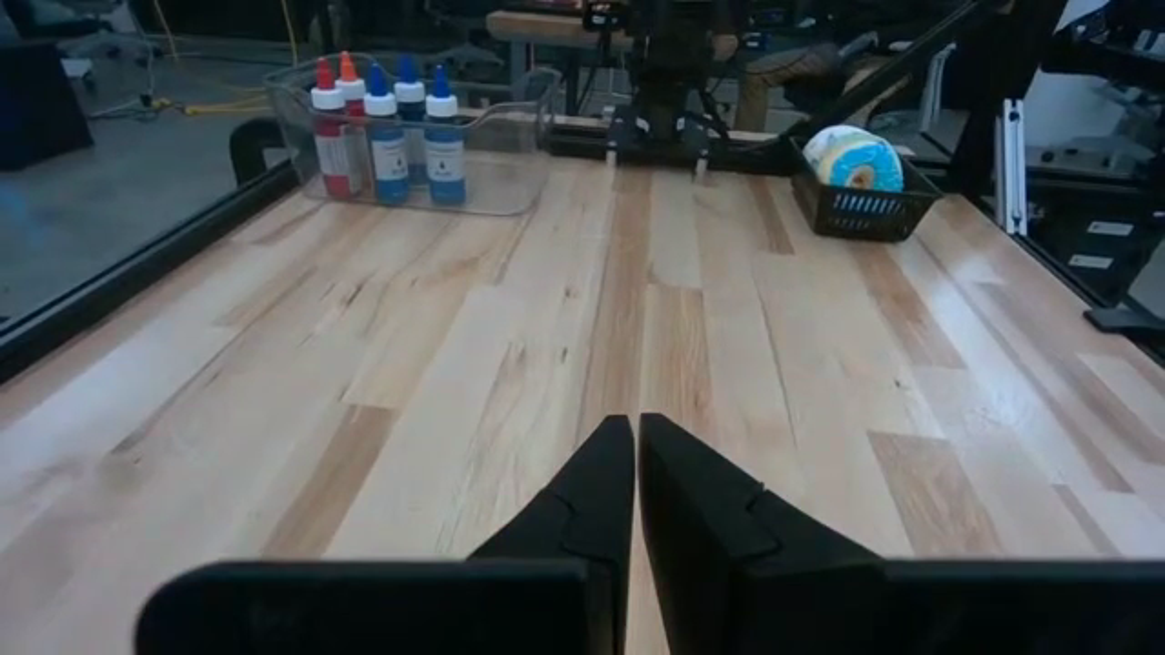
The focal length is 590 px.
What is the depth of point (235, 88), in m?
4.442
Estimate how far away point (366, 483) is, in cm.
28.9
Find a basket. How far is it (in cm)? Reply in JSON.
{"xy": [863, 215], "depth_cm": 54.9}
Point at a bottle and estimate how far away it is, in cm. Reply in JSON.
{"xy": [443, 137], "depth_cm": 52.7}
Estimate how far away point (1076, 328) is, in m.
0.450
